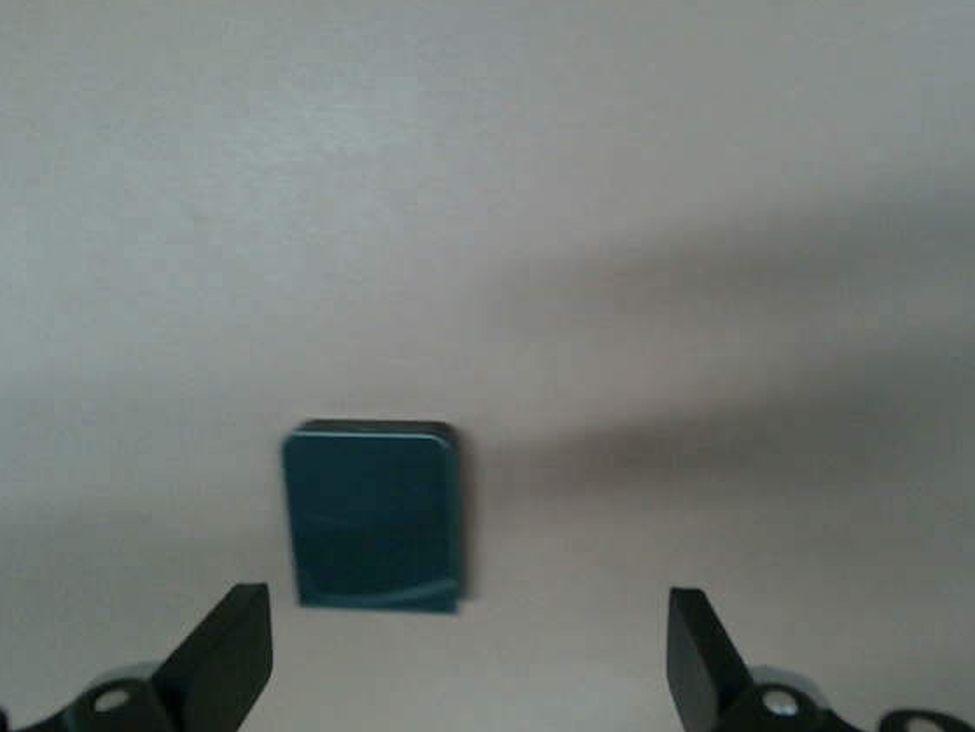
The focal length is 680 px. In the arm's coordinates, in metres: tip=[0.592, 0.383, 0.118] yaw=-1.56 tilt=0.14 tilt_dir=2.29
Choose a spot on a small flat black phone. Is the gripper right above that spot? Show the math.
Small flat black phone: at (376, 516)
Where the gripper would land: (521, 442)
Gap right in the image: about -0.059 m
Gap up in the image: about -0.028 m
Image right, in the arm's axes = (cos(yaw), sin(yaw)) = (cos(-1.56), sin(-1.56)) = (0.011, -1.000)
Image up, in the arm's axes = (-sin(yaw), cos(yaw)) = (1.000, 0.011)
Move = gap right * image right + gap up * image up = -0.059 * (0.011, -1.000) + (-0.028) * (1.000, 0.011) = (-0.029, 0.059) m
Goal = tip + move = (0.592, 0.383) + (-0.029, 0.059) = (0.563, 0.442) m
Length of the move = sqrt((-0.029)^2 + 0.059^2) = 0.066 m
Lined up (within 0.02 m)? 0.066 >= 0.02, so no
